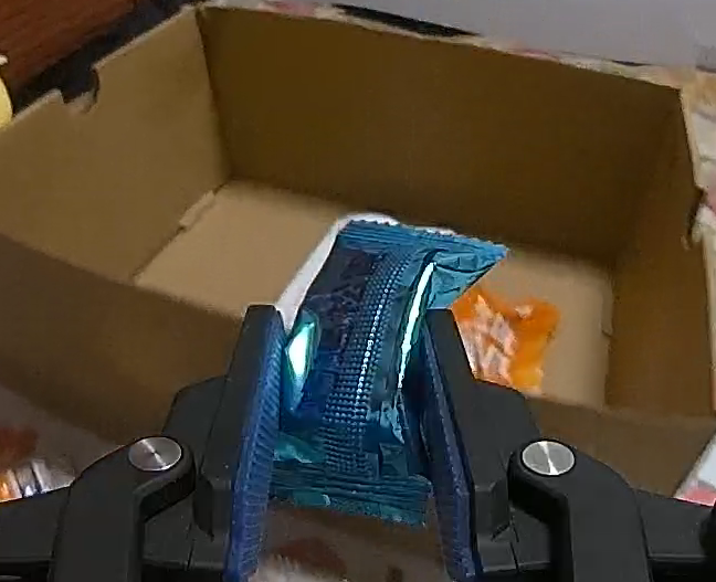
closer: the point at <536, 258> or the point at <550, 535> ... the point at <550, 535>
the point at <676, 48> or the point at <699, 140> in front ... the point at <699, 140>
the point at <643, 175> range from camera ... 0.37 meters
est. distance the point at <699, 140> to the point at <159, 277> ... 1.02 meters
the point at <159, 277> distance to camera ... 0.39 meters
line length the point at <550, 535> to the point at <536, 258> ... 0.35 meters
the point at <523, 561> camera distance ... 0.07 meters
